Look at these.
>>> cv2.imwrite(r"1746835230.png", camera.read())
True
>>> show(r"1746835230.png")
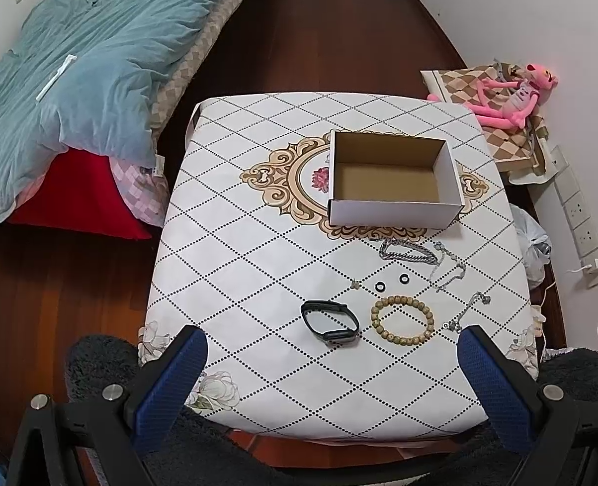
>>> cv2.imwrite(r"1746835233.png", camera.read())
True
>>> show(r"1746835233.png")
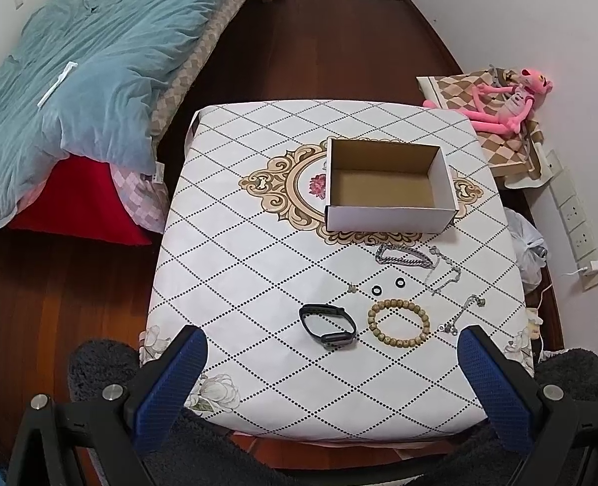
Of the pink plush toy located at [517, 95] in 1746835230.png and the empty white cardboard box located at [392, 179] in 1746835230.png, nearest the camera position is the empty white cardboard box.
